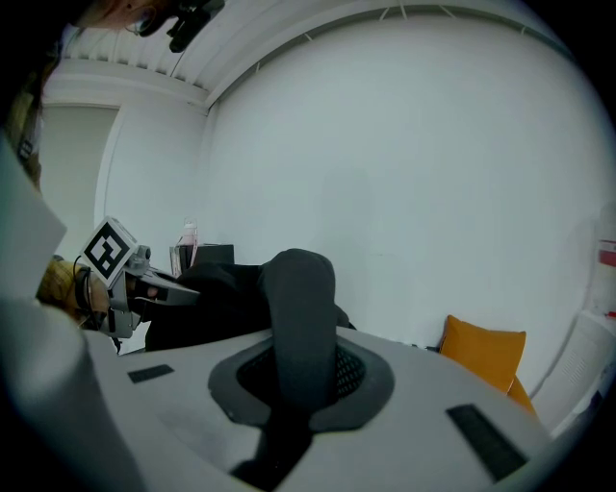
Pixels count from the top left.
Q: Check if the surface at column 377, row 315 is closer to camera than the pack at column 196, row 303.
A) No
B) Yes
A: A)
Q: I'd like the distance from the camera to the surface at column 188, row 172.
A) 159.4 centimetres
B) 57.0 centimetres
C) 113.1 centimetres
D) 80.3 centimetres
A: C)
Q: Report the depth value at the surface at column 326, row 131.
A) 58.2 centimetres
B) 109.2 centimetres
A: A)
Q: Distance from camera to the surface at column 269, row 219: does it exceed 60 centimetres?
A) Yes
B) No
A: A)
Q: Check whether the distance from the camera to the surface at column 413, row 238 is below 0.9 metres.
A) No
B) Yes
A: B)
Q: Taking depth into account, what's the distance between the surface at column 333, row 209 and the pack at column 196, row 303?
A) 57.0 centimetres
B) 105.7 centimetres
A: A)
